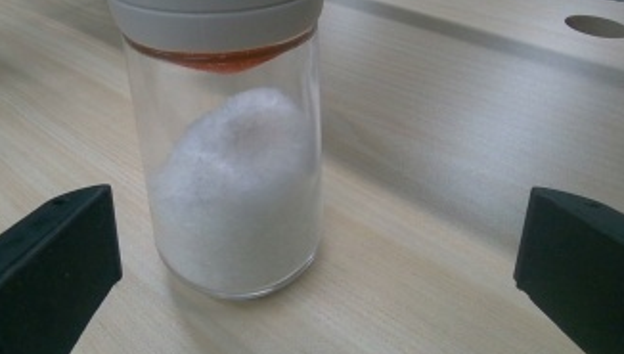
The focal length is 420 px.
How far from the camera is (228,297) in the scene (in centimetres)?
13.6

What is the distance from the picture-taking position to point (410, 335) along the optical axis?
0.457 ft

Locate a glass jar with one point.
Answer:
(228, 131)

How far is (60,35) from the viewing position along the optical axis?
290 millimetres

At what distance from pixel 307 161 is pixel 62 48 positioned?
0.814 ft

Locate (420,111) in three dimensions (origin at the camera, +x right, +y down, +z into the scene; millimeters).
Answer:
(60, -36, 237)

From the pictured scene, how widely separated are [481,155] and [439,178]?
30mm

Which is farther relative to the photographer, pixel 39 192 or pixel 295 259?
pixel 39 192

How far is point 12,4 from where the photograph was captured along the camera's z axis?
329mm

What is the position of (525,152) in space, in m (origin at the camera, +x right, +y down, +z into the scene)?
(0.106, -0.013, 0.215)

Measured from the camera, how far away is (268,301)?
5.69 inches

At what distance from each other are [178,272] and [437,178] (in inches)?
4.82

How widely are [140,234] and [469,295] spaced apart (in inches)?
4.96

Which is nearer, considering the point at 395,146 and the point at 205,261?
the point at 205,261

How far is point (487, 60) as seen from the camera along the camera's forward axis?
0.287 m

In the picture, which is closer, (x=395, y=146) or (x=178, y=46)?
(x=178, y=46)

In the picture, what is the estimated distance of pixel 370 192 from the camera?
0.616ft

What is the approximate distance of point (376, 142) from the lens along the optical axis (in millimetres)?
214
